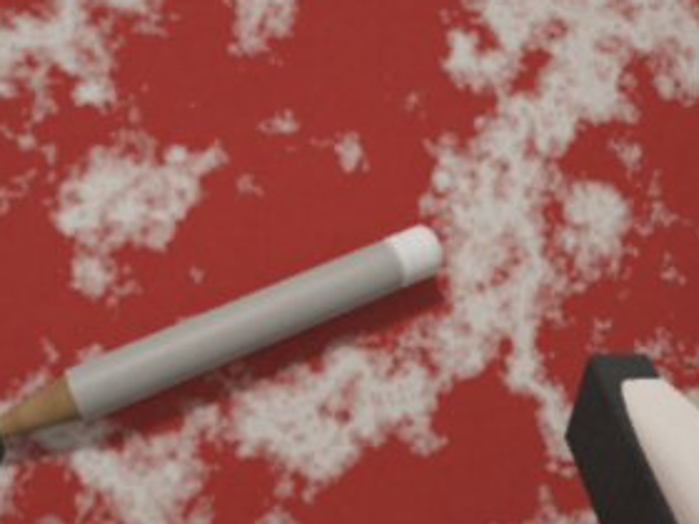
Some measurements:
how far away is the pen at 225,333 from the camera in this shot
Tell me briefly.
Its depth is about 5.5in.
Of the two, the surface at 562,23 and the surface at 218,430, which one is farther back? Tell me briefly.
The surface at 562,23, by depth.
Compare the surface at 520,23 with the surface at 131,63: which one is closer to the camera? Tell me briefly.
Closer: the surface at 131,63
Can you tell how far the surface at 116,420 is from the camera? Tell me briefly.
Roughly 5.7in.
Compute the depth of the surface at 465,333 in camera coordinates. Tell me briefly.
6.5in or so.
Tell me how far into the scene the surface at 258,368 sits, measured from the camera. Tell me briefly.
Approximately 6.0in.
